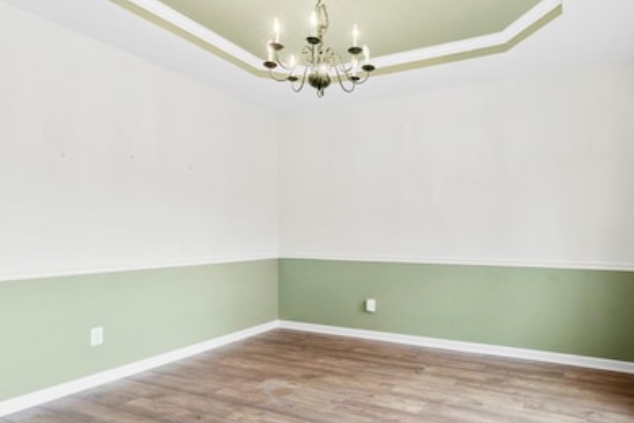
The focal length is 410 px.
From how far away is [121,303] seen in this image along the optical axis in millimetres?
3595

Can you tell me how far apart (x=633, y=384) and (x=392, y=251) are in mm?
2418

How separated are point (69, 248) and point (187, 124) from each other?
1.53 metres

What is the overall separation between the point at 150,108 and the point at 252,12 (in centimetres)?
134

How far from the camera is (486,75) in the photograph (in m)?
3.76

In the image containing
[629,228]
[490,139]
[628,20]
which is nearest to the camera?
[628,20]

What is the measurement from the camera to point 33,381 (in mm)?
3061

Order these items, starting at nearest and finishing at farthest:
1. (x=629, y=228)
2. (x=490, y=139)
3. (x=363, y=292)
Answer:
(x=629, y=228) → (x=490, y=139) → (x=363, y=292)

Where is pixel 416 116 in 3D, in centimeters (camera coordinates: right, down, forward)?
(107, -98, 428)

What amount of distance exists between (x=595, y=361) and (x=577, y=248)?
3.25 feet

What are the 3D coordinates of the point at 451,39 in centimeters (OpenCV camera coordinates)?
(113, -140, 339)

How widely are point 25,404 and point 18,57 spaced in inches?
90.8

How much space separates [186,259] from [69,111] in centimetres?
152

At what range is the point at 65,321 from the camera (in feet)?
10.7

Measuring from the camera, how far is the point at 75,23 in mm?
3299

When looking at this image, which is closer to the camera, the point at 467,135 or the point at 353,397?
the point at 353,397

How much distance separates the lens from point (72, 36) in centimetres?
341

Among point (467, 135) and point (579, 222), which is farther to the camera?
point (467, 135)

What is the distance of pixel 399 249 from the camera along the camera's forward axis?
14.3 feet

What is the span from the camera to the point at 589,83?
338 centimetres

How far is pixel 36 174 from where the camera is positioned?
3175mm

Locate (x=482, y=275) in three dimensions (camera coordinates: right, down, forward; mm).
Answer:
(1624, 631, 3816)

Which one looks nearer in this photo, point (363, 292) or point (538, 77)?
point (538, 77)
